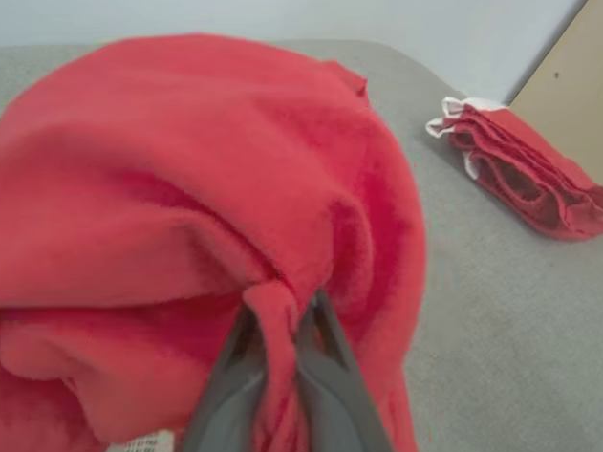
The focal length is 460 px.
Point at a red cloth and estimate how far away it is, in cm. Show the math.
Location: (541, 183)
Edge pixels: (457, 116), (601, 233)
Span in pixels = sqrt((601 - 457)**2 + (233 - 116)**2) = 186 px
Actual span ~ 14.2 cm
Distance from the camera = focal length * actual span / span in pixels = 460 * 14.2 / 186 = 35.1 cm
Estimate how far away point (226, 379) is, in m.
0.08
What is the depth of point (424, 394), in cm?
24.4
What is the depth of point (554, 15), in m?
1.03
